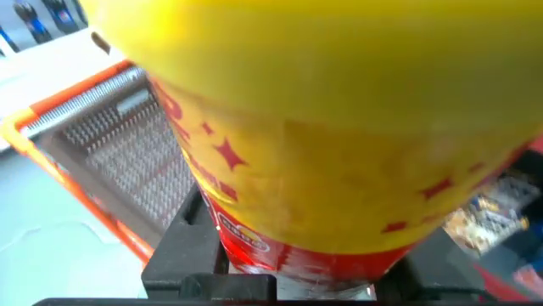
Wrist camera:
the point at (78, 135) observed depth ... 55.5 cm
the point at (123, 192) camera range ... 54.5 cm
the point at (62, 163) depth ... 51.0 cm
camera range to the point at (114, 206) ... 51.9 cm
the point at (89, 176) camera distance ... 53.0 cm
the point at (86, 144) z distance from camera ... 56.5 cm
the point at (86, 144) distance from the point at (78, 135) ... 2.4 cm
